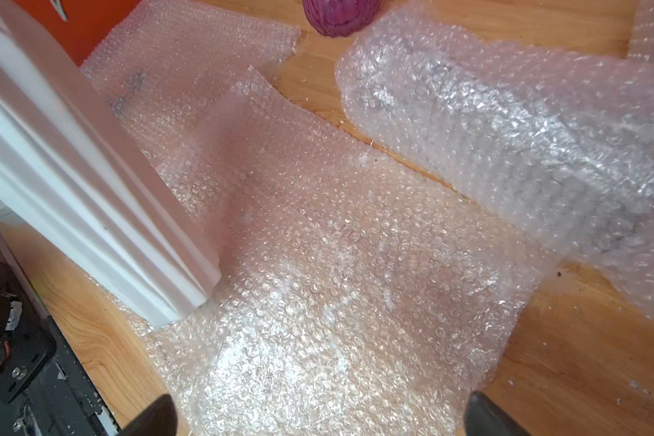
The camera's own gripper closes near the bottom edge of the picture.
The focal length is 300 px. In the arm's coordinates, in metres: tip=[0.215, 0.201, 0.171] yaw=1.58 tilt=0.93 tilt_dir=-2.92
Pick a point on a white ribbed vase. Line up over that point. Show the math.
White ribbed vase: at (44, 133)
Spot straight below the gripper: (378, 399)
Gap right in the image ≈ -0.165 m
Gap up in the image ≈ 0.132 m
Image right, in the arm's axes = (cos(yaw), sin(yaw)) = (cos(1.58), sin(1.58)) = (-0.009, 1.000)
Image up, in the arm's axes = (-sin(yaw), cos(yaw)) = (-1.000, -0.009)
Move = gap right * image right + gap up * image up = -0.165 * (-0.009, 1.000) + 0.132 * (-1.000, -0.009) = (-0.131, -0.166) m
New position = tip + move = (0.215, 0.201) + (-0.131, -0.166) = (0.084, 0.035) m
Length of the move = sqrt((-0.131)^2 + (-0.166)^2) = 0.211 m
Lined up before the move (within 0.02 m)? 0.211 >= 0.02, so no
